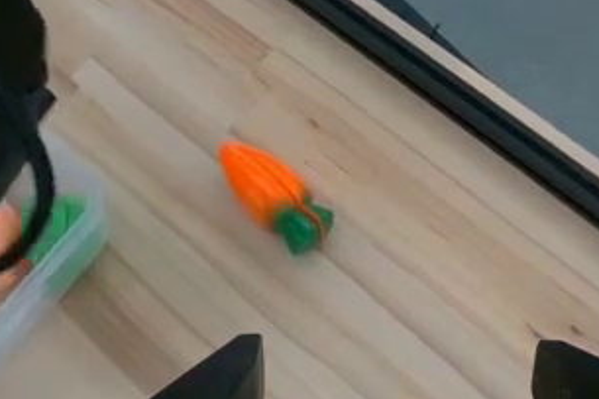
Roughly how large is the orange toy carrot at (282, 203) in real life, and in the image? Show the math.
True size ~ 9.3 cm
Edges: (223, 145), (321, 242)
Size in the image = sqrt((321 - 223)**2 + (242 - 145)**2) = 138 px
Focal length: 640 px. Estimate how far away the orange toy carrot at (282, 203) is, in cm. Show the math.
Depth = focal length * true size / size in the image = 640 * 9.3 / 138 = 43.1 cm
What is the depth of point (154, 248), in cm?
43.6
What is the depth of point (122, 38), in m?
0.487
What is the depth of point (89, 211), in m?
0.379
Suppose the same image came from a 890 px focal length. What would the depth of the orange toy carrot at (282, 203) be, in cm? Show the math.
Depth = focal length * true size / size in the image = 890 * 9.3 / 138 = 60.0 cm
